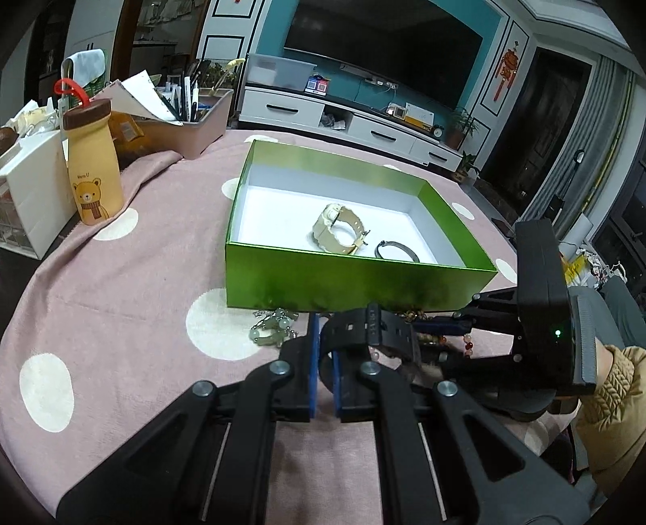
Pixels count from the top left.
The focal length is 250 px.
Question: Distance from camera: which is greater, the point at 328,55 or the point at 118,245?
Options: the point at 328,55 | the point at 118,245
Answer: the point at 328,55

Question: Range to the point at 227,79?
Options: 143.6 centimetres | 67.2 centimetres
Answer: 143.6 centimetres

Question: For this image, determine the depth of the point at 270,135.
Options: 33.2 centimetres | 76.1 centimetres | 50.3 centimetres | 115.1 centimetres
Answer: 50.3 centimetres

